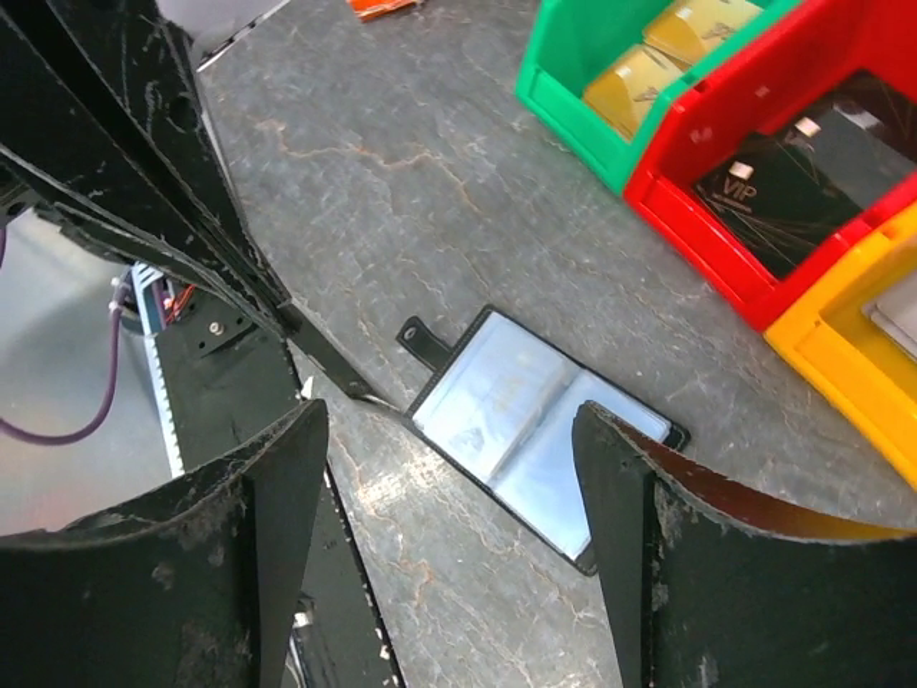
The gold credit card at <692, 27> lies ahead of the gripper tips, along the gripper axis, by 33.6 centimetres.
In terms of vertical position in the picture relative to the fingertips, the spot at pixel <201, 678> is further down.
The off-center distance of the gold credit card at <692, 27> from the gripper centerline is 17.2 centimetres right.
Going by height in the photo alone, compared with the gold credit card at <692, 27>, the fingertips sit lower.
